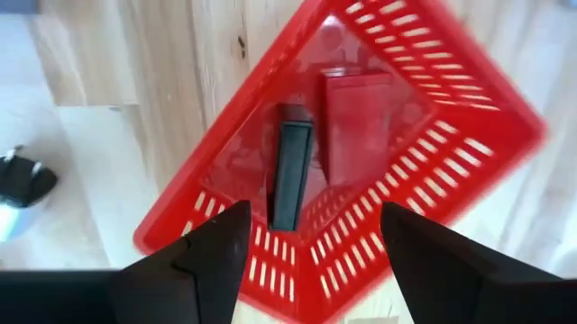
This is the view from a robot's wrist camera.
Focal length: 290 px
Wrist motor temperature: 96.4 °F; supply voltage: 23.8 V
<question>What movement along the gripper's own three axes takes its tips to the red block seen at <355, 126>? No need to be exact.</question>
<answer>right 1 in, then up 1 in, then forward 2 in</answer>
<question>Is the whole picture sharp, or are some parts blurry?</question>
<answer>The picture is somewhat soft, with noticeable blur toward the edges.</answer>
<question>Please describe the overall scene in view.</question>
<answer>A red plastic basket sits on a light wood-patterned surface, seen from above. Inside it are a dark, narrow bar-shaped item and a red rectangular item. Two dark gripper fingers reach in from the bottom of the view, and a few blurry objects lie around the edges.</answer>
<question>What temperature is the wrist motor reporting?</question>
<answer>96.4 °F</answer>
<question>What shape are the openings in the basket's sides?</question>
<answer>Narrow, elongated slots</answer>
